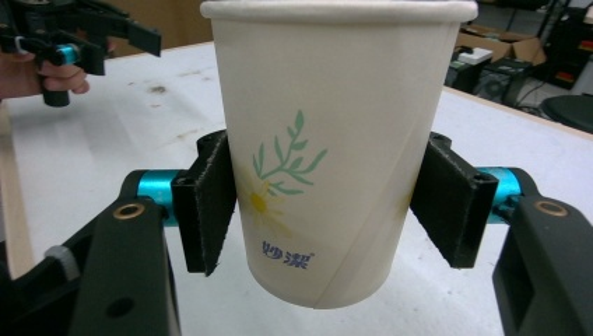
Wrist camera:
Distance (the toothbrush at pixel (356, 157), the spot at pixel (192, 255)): Not visible
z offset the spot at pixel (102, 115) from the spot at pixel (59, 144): 5.4 centimeters
